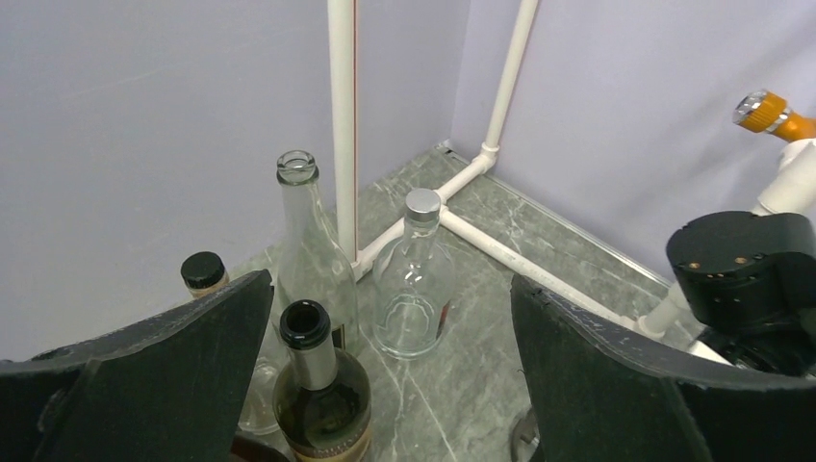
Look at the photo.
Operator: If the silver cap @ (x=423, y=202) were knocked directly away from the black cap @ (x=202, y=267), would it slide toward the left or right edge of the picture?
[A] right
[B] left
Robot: A
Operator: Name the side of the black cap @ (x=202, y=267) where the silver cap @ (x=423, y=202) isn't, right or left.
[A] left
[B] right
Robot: A
